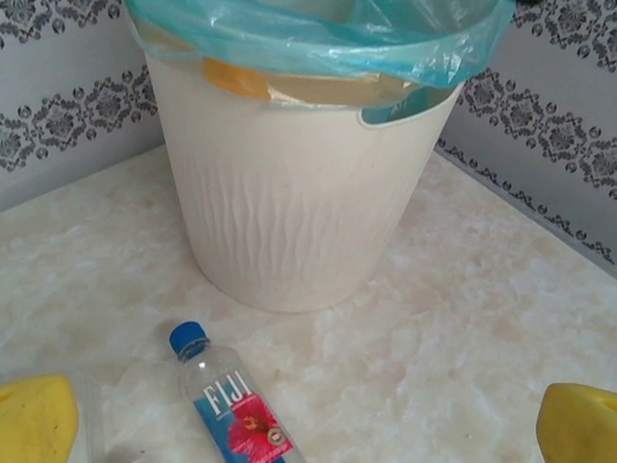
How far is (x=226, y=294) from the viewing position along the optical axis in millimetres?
488

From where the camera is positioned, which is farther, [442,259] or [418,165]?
[442,259]

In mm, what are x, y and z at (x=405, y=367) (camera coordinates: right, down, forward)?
(92, 129, 456)

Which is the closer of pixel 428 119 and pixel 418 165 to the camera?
pixel 428 119

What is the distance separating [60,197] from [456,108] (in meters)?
0.546

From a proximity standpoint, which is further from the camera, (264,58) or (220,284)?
(220,284)

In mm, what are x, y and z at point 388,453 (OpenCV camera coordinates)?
(67, 188, 403)

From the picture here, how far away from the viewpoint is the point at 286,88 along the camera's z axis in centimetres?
25.6

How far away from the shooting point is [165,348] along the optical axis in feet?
1.462

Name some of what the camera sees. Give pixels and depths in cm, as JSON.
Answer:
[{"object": "Fiji bottle", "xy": [237, 425], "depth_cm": 35.0}]

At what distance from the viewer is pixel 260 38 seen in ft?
0.793

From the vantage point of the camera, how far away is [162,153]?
0.618 meters

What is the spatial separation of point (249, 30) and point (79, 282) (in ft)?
1.147

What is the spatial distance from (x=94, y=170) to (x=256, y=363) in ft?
1.109

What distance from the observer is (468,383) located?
451 mm

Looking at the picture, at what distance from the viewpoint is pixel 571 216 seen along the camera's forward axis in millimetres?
641

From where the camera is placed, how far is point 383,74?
0.257 metres

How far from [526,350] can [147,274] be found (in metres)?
0.395
